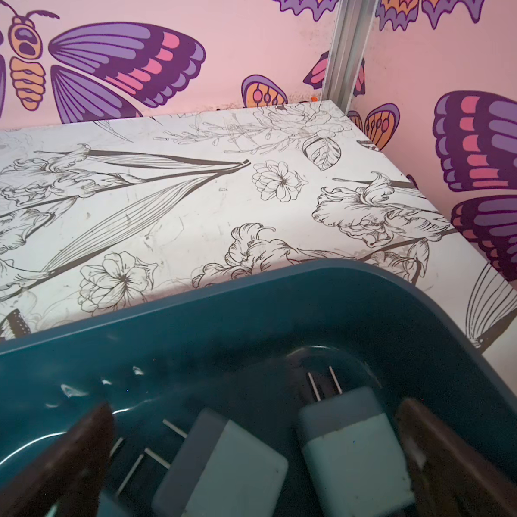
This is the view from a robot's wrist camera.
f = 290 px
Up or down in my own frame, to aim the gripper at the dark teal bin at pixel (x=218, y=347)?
down

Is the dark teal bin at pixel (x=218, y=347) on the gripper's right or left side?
left

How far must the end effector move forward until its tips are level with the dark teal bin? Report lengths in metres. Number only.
0.060

